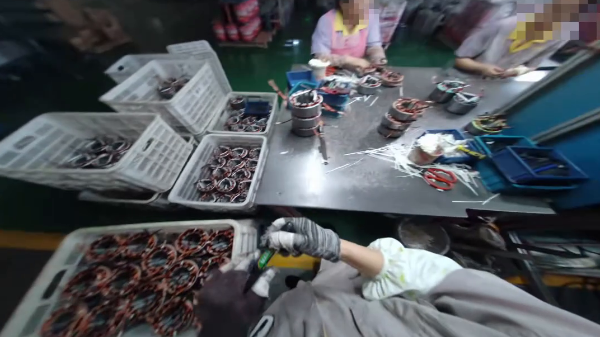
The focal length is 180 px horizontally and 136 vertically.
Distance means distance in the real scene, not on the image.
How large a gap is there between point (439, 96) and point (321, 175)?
2.833ft

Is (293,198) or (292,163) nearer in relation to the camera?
(293,198)

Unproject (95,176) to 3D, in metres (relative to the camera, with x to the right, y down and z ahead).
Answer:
(-0.844, 0.043, 0.714)

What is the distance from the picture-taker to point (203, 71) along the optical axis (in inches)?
43.91

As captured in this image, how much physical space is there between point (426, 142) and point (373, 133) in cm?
23.9

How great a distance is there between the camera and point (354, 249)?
30.0 centimetres

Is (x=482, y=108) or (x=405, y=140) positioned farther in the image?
(x=482, y=108)

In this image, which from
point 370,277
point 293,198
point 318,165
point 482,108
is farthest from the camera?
point 482,108

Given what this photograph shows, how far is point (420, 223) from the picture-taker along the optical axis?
45.86 inches

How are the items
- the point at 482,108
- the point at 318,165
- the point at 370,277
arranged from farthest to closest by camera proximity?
the point at 482,108 > the point at 318,165 > the point at 370,277

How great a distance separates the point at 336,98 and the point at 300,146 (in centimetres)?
30.1

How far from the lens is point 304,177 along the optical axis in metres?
0.670

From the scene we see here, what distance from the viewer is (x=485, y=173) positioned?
707 mm

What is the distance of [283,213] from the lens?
2.859ft

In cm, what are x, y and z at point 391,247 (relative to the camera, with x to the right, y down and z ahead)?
(16.1, 18.5, 32.0)

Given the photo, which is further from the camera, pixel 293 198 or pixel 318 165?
pixel 318 165

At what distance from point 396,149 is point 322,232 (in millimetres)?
665

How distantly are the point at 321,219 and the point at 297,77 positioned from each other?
1147 millimetres

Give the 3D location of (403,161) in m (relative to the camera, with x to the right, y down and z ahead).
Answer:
(0.425, -0.040, 0.739)

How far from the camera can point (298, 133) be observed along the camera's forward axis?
0.763 meters

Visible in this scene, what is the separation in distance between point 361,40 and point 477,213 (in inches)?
59.44

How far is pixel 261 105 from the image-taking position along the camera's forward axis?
1401mm

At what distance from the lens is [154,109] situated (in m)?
0.997
